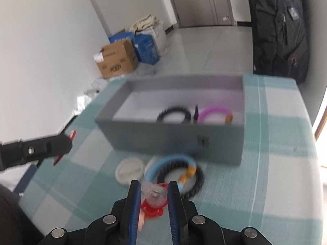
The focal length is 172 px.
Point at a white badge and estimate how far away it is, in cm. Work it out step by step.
Pixel: (129, 171)
Endpoints: (115, 178), (144, 163)
Apparent size = sqrt((144 - 115)^2 + (178 - 163)^2) = 33 px
Actual size ≈ 4.3 cm
Distance from the camera = focal length * actual size / apparent size = 172 * 4.3 / 33 = 22.4 cm
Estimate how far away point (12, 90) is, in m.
0.698
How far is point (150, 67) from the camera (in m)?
1.233
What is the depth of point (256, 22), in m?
0.316
